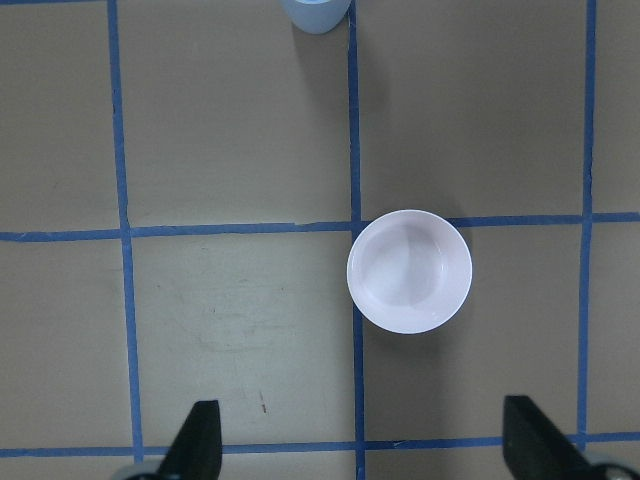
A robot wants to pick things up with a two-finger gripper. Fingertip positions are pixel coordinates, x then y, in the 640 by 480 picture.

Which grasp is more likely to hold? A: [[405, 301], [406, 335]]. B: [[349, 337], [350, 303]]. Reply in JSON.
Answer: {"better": "A", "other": "finger_hits_object"}

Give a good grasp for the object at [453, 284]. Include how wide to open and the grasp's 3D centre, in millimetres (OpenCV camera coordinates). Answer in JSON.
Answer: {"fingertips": [[420, 261], [477, 253]], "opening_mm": 58, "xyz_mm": [127, 16, 467]}

